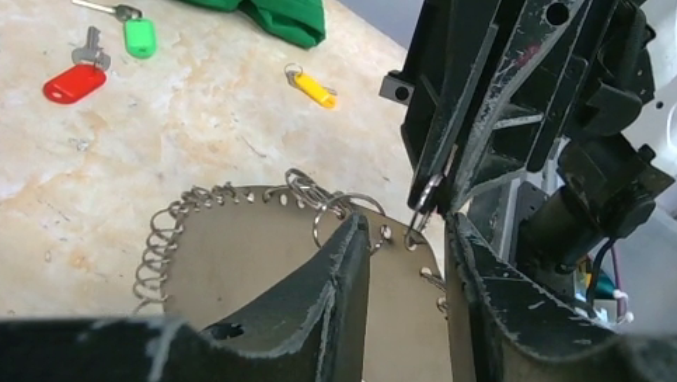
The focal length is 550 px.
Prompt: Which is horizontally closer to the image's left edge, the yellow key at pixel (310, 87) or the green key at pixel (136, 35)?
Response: the green key

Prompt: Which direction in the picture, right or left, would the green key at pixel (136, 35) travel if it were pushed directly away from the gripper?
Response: left

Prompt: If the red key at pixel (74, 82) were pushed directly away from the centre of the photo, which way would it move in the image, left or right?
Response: left

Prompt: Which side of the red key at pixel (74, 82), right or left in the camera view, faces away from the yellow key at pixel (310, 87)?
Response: left

